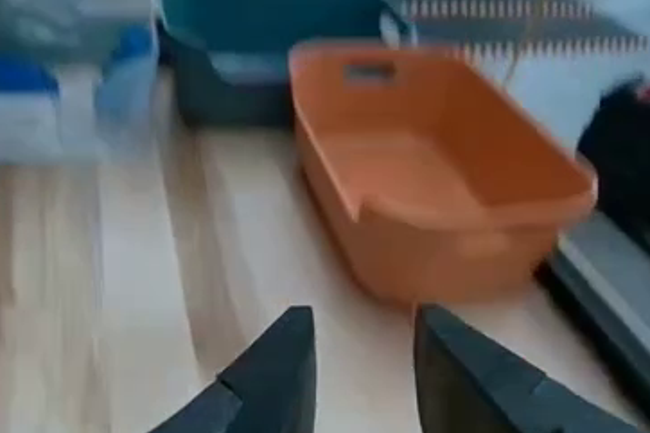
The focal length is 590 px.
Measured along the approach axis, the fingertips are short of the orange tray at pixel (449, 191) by 0.336m.
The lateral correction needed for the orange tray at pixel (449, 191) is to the right.
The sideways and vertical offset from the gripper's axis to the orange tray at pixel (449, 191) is 0.099m right and 0.070m down.
